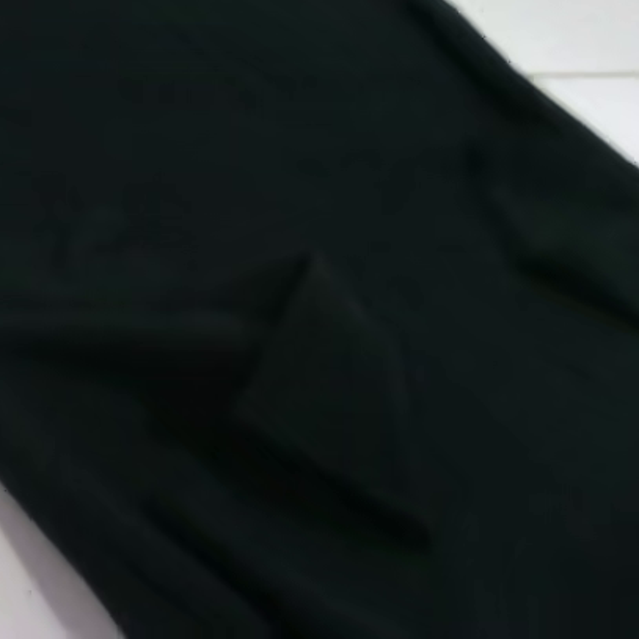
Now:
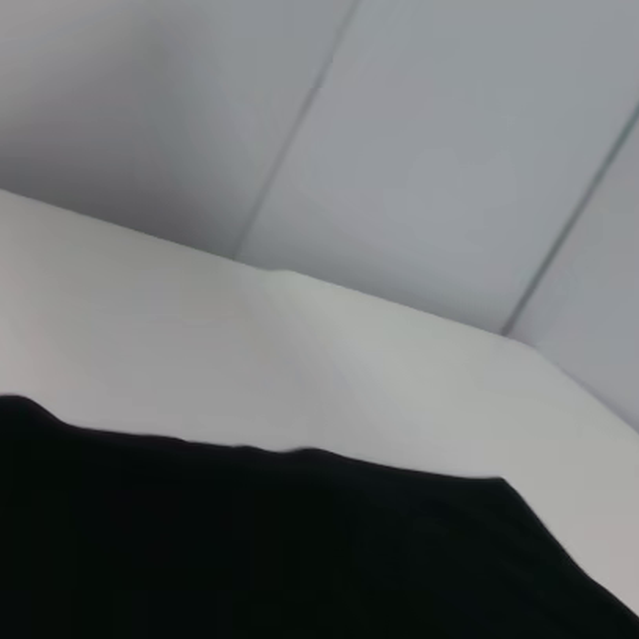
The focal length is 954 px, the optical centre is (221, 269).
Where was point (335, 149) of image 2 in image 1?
out of view
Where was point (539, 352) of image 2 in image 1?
out of view
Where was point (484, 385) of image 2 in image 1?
out of view
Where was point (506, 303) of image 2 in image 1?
out of view
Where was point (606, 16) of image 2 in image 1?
out of view
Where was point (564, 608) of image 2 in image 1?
[412, 6]
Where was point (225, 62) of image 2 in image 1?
out of view
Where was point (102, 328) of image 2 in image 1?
out of view
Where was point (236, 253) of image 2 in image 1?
out of view
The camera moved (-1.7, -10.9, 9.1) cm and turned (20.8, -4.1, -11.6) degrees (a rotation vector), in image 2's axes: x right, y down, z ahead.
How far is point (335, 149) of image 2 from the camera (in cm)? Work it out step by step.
Match in image 1: out of view, so can't triangulate
Estimated depth ≈ 103.3 cm
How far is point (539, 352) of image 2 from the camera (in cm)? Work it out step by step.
Match in image 1: out of view, so can't triangulate
Estimated depth ≈ 118.8 cm
